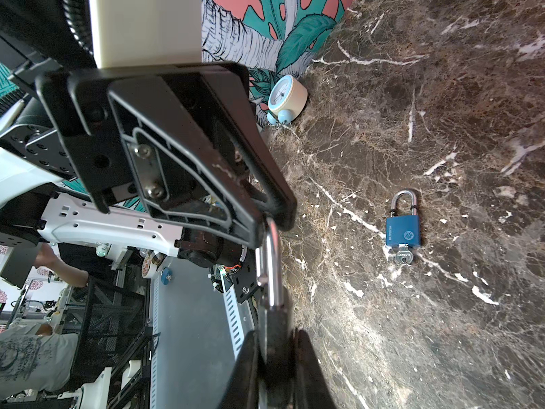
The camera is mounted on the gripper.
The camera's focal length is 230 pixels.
Input: Which of these is closer to the viewer: the held padlock near [272, 326] or the key near [401, 259]?
Output: The held padlock, by the look of it.
Input: How far is the shackle near [269, 261] located from the held padlock near [272, 326]?
Output: I'd say 2 cm.
Input: Which has the larger depth value, the spot at pixel [14, 229] or the shackle near [269, 261]?
Output: The spot at pixel [14, 229] is the more distant one.
Input: What's the camera-distance offset of the spot at pixel [280, 15] beyond the spot at pixel [338, 129]?
Output: Depth difference is 12 cm.
Input: For this image, determine the depth of the spot at pixel [472, 206].
Output: I'd say 25 cm.
Input: Camera distance of the spot at pixel [78, 37]?
Output: I'd estimate 14 cm.
Input: Distance from the spot at pixel [337, 364] to the key near [401, 259]?
Output: Looks like 15 cm.
